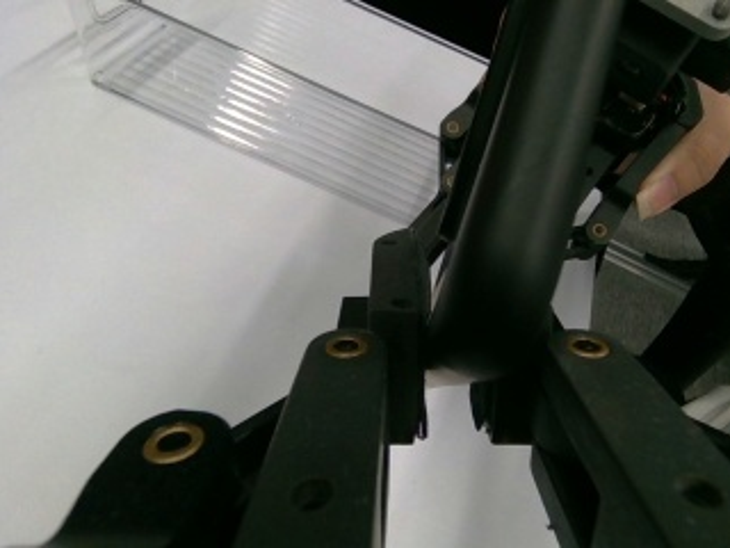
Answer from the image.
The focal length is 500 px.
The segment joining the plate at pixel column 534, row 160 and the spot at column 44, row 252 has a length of 10.5 inches.
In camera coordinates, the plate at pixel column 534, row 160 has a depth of 2.8 inches.
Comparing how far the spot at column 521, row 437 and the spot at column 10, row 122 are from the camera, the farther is the spot at column 10, row 122.
